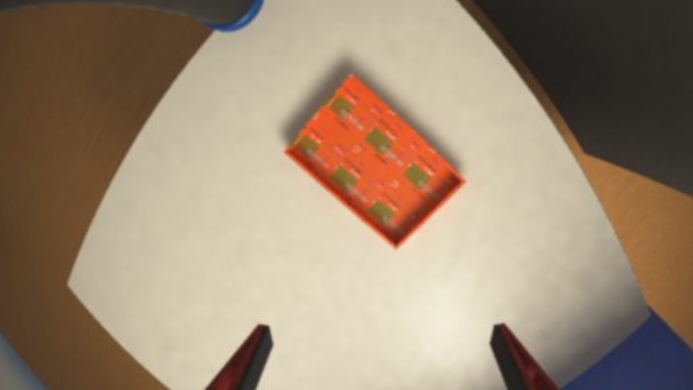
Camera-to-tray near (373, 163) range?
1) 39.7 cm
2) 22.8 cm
1
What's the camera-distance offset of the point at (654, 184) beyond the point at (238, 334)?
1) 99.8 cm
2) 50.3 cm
2
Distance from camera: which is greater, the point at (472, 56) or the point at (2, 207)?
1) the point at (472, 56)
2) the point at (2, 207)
2
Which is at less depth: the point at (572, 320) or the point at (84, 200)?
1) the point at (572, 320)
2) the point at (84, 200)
1
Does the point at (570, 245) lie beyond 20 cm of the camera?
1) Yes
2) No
1
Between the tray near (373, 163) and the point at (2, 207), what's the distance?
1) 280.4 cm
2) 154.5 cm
1
